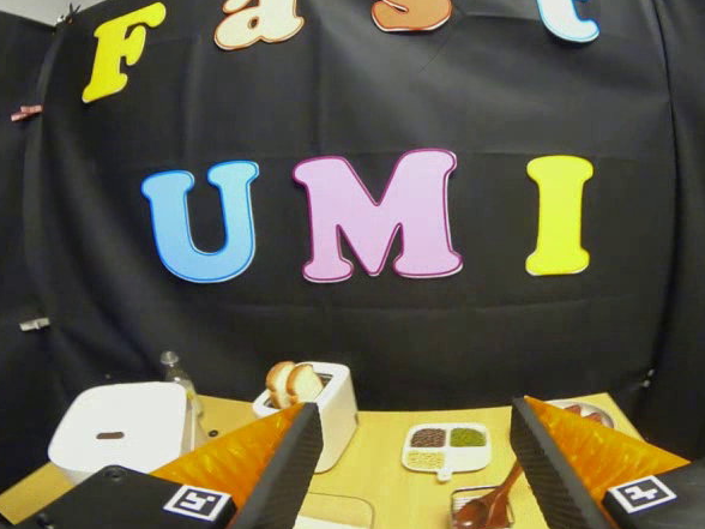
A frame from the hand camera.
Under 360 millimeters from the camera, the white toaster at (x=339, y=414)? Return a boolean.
False
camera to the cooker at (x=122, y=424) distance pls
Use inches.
21.0
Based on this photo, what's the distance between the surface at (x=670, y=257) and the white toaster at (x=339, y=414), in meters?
0.907
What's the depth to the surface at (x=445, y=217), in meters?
0.821
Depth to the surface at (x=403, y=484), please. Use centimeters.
55.5
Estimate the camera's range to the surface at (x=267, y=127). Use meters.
0.841
